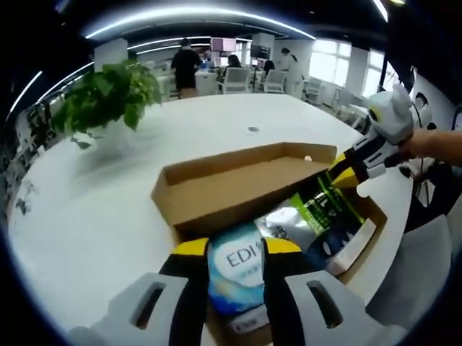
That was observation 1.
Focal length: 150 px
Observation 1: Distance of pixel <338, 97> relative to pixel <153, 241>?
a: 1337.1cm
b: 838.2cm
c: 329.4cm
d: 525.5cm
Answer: d
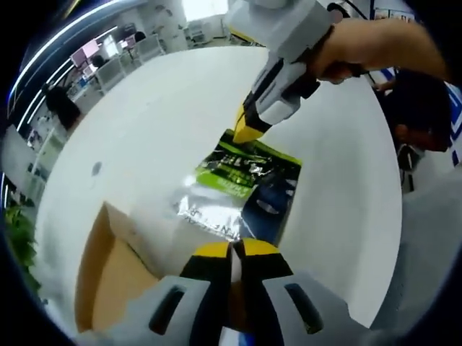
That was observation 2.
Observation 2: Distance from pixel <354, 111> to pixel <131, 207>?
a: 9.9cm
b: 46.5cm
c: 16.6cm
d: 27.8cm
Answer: b
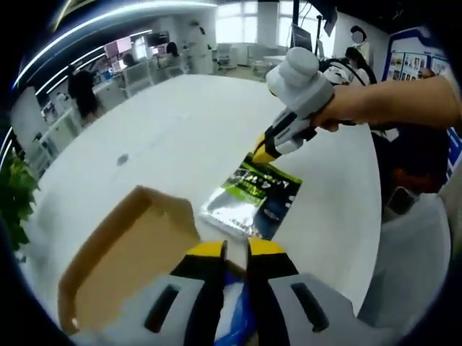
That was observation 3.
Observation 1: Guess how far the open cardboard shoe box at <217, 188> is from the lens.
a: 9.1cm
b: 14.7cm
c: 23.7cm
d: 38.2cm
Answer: c
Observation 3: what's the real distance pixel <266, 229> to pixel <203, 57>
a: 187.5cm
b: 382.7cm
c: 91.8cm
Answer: b
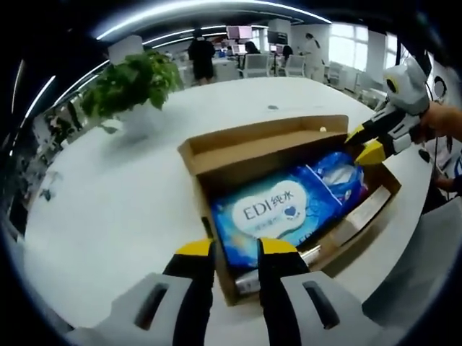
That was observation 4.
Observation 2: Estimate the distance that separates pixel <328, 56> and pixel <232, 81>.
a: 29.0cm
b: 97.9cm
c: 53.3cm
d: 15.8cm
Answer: a
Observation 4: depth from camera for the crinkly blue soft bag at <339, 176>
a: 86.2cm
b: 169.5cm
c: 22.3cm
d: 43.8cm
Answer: c
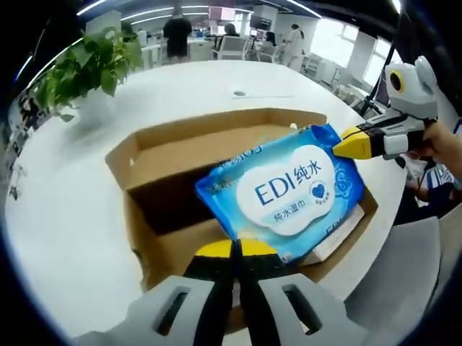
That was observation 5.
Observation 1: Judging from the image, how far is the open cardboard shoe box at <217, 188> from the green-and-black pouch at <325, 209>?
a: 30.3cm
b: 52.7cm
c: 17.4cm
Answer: c
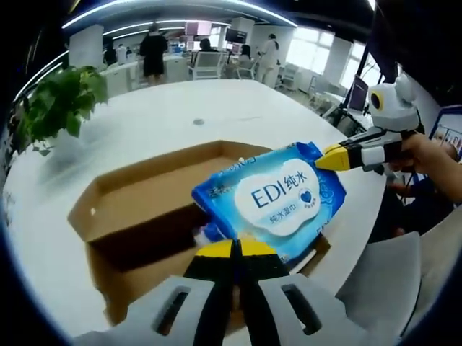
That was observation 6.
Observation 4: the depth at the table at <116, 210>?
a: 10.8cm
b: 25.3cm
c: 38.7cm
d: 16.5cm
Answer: b
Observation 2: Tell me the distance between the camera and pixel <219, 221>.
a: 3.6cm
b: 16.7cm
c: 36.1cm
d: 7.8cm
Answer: b
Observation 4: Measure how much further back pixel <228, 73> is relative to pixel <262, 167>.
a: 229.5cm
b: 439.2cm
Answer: a
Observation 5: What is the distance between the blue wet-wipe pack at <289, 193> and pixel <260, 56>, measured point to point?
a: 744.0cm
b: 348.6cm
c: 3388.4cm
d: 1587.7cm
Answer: b
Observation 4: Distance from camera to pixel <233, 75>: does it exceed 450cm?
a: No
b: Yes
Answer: a
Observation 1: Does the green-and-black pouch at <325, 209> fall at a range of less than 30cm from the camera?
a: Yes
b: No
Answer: a
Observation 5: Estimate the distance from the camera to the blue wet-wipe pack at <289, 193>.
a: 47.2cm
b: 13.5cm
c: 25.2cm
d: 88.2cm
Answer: b
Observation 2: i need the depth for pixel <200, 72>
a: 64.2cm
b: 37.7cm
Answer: b
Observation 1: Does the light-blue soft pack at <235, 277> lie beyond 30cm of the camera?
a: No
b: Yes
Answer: a
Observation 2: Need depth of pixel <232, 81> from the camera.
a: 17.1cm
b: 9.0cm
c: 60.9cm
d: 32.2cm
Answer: d
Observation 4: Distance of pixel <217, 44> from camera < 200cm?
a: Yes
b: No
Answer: b
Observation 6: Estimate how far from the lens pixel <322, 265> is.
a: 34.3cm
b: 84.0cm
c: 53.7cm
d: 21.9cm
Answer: d
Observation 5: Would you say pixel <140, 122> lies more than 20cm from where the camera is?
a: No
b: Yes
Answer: b
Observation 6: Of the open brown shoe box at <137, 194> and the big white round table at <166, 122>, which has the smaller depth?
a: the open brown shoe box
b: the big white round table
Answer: a
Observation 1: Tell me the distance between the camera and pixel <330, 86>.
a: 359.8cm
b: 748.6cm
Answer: a
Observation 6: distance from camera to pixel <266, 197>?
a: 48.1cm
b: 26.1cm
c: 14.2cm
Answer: c
